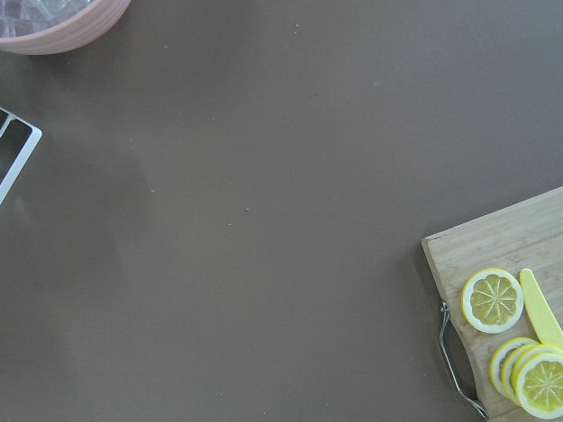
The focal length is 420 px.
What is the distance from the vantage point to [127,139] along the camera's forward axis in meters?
0.394

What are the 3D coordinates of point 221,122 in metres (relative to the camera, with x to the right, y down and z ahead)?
(-0.057, -0.084, 0.398)

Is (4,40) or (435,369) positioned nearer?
(4,40)

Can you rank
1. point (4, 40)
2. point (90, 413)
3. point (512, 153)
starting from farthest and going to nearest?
1. point (512, 153)
2. point (90, 413)
3. point (4, 40)

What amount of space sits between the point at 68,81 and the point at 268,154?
20.0cm

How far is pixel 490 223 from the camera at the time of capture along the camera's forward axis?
0.387 metres

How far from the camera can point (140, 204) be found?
39.1 cm

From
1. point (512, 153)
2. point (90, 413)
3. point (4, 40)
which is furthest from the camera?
point (512, 153)

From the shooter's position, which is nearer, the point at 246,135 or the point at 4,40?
the point at 4,40

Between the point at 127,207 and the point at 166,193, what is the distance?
38mm

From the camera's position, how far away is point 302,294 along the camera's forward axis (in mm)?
393

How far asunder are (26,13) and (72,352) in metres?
0.290

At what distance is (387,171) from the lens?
1.319 ft

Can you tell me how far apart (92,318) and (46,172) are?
14.2 cm

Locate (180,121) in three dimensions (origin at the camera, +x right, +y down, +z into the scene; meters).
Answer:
(-0.095, -0.084, 0.397)

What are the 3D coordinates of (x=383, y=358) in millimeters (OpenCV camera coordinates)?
(96, 139, 393)

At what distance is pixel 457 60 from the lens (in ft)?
1.346

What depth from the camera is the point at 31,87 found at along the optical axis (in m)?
0.393

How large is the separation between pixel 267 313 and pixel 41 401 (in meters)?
0.221

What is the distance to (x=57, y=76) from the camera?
1.293 feet

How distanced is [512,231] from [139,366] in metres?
0.366

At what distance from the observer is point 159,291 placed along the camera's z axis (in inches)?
15.28
